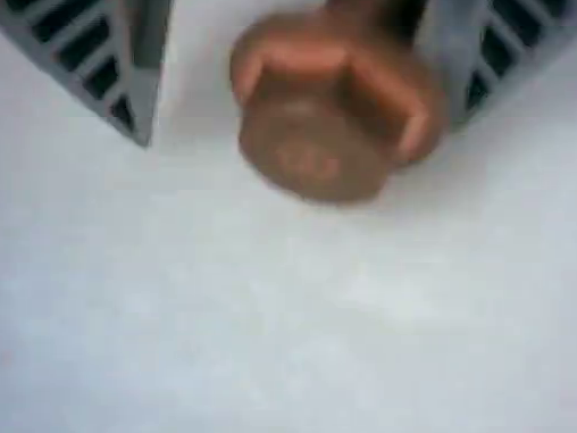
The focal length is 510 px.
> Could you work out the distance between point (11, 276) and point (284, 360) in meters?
0.086
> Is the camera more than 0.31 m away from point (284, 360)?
Nope
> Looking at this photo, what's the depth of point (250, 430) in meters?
0.177
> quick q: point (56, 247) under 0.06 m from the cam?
Nope
